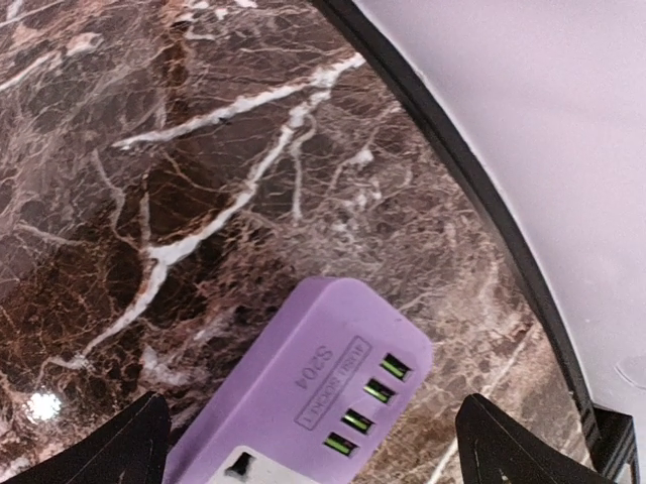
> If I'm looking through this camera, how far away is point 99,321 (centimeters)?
Estimated at 10.6 cm.
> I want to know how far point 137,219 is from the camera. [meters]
Maybe 0.114 m.
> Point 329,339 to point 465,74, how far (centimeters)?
My estimate is 19.3 cm.
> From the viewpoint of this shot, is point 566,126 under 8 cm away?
no
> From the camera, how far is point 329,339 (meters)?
I'd estimate 0.099 m.
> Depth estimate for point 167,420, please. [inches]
3.6 in from the camera.
